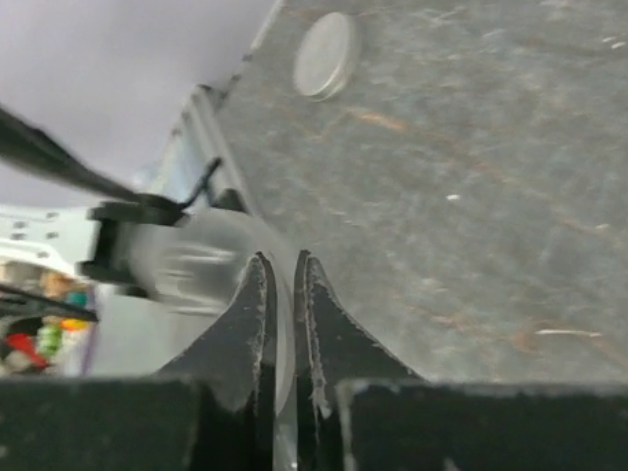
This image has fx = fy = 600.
Please report the distance between the lens and the surface at 186,3. Report lengths in centimetres.
70.1
If you measured from the camera, how much farther would the surface at 132,0 be than the surface at 489,35, in centimetres?
27.3
Distance of the surface at 529,272 from camera < 19 cm? Answer yes or no.
no
